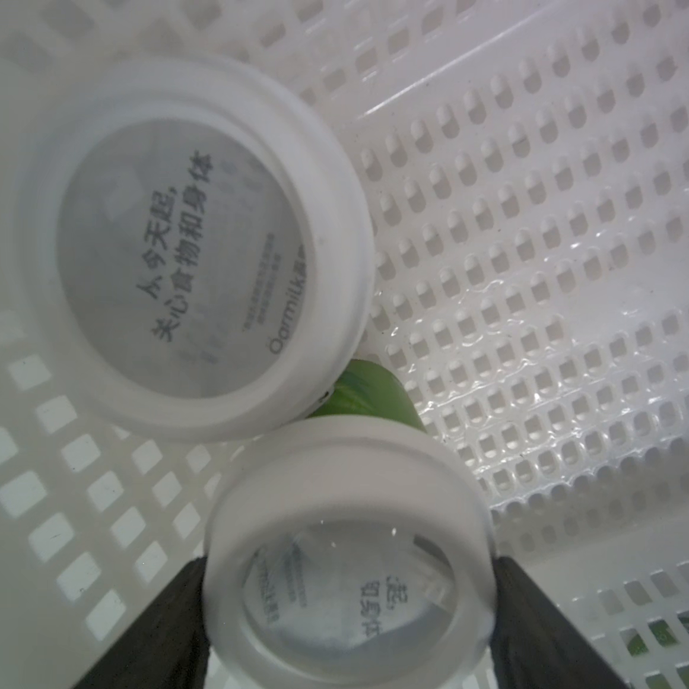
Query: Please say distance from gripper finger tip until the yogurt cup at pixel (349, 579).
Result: 0.5 inches
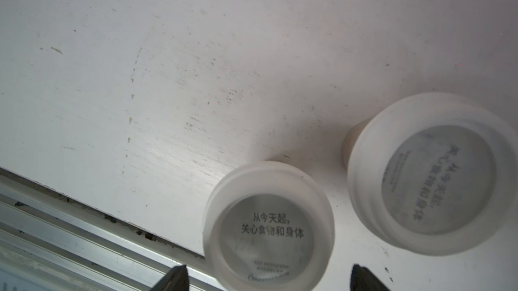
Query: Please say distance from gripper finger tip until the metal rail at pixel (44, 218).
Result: 9.6 inches
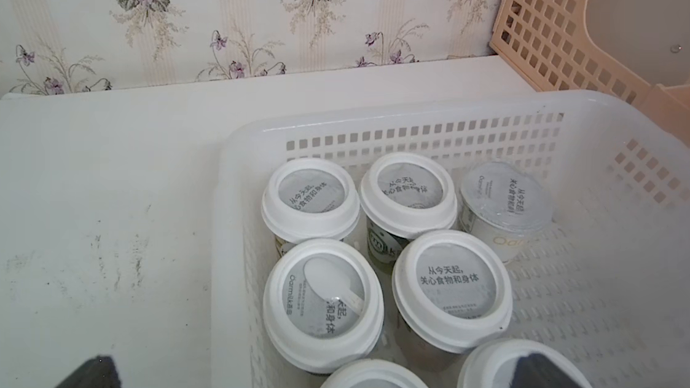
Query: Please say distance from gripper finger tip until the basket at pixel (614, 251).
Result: 14.3 inches
